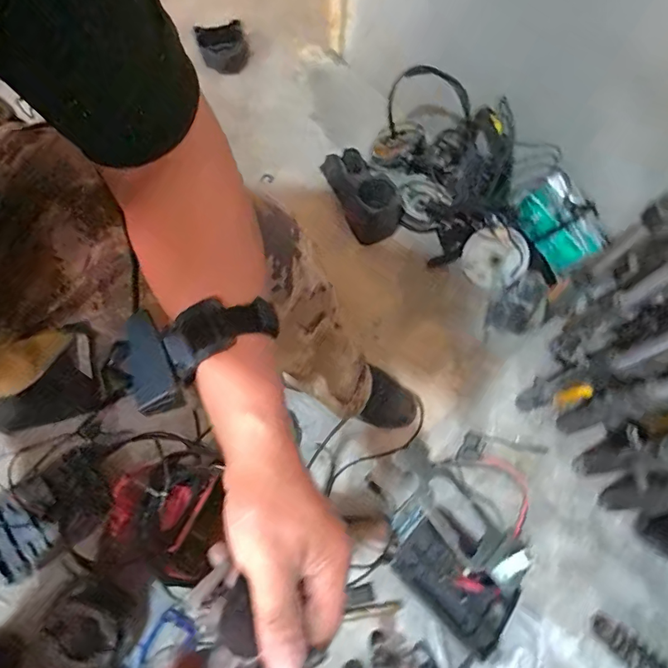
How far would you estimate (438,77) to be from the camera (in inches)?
32.76

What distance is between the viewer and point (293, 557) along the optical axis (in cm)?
24.3

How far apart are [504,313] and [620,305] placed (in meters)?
0.22

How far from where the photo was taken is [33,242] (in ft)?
1.28

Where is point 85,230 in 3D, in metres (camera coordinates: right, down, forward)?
(-0.213, -0.089, 0.381)

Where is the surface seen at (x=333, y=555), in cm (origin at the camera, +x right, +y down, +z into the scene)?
(0.0, 12.9, 25.8)

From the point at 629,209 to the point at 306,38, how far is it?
3.047ft

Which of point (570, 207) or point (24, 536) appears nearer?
point (24, 536)

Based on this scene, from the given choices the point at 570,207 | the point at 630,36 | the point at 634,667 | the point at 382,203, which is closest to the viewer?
the point at 630,36

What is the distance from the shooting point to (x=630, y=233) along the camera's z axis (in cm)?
67.3

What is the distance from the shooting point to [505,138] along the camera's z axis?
2.672ft

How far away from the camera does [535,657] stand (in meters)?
0.66

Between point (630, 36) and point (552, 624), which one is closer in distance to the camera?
point (630, 36)

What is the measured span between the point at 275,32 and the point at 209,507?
1.20 m

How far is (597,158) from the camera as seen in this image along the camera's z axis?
2.505 ft

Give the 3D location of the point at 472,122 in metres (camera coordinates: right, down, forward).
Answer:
(0.259, -0.395, 0.831)

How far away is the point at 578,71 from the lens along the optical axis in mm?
623

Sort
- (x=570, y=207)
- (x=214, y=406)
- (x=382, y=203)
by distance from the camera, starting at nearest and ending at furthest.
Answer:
(x=214, y=406), (x=570, y=207), (x=382, y=203)

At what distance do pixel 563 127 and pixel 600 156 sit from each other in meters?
0.09

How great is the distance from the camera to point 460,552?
2.258 feet

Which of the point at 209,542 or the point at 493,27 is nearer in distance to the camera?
the point at 209,542

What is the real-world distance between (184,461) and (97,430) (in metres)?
0.20

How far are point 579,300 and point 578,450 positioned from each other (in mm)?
280
